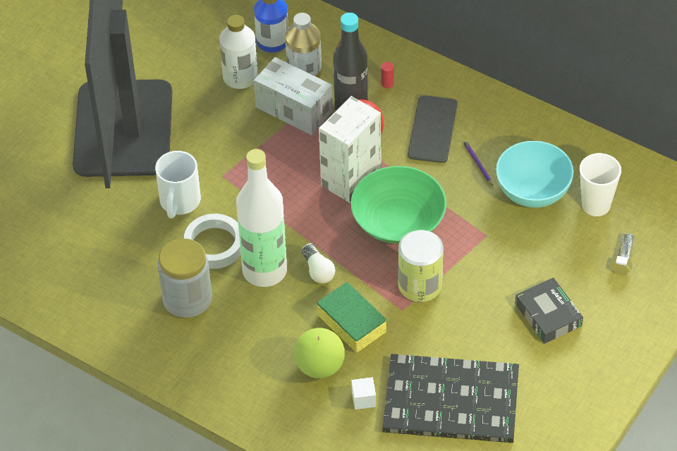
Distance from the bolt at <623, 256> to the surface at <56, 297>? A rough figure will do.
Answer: 3 ft
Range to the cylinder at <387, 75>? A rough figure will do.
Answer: 13 ft
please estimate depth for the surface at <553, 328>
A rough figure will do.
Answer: 12 ft
